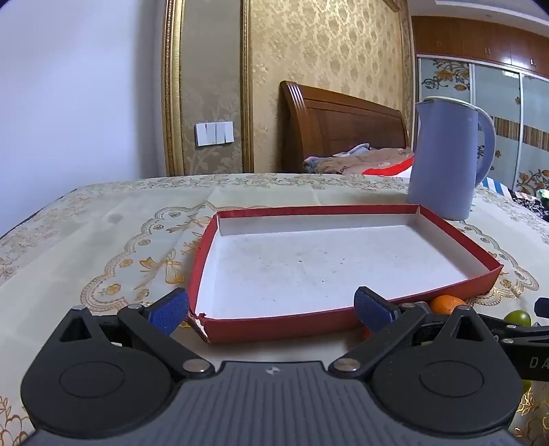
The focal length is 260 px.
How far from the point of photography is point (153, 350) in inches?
2.51

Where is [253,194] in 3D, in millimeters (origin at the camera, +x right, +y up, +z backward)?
(-37, 65, -496)

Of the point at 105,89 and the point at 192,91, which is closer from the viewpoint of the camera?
the point at 105,89

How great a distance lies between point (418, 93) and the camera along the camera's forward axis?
9.301ft

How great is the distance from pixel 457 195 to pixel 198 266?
464 mm

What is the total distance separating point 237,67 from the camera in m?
0.934

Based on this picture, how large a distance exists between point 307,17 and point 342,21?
434 millimetres

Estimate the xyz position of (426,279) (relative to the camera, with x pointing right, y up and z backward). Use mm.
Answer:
(171, -57, -244)

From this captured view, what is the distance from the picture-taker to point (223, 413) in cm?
4.1

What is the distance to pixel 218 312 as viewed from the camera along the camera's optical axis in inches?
8.34

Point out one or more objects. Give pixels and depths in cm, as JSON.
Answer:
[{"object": "wooden bed headboard", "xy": [340, 127], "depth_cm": 146.3}]

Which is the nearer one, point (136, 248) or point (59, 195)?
point (136, 248)

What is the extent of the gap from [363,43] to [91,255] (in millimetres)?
2238

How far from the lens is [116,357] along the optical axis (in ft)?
0.175

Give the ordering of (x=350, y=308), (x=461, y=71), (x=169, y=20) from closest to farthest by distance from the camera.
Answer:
(x=350, y=308) < (x=169, y=20) < (x=461, y=71)

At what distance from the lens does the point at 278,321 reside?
0.546ft

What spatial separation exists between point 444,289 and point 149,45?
1.114 meters

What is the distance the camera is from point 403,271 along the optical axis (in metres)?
0.261
